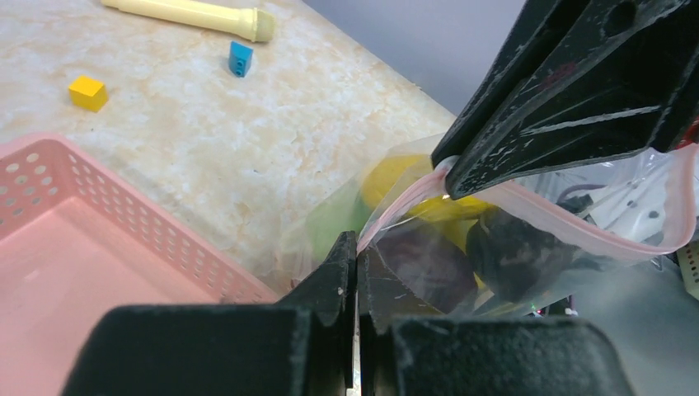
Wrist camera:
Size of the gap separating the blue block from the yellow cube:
16.3cm
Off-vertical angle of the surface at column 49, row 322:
89 deg
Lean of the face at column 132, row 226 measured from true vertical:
5 deg
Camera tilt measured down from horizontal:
51 deg
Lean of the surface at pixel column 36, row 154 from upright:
8 deg
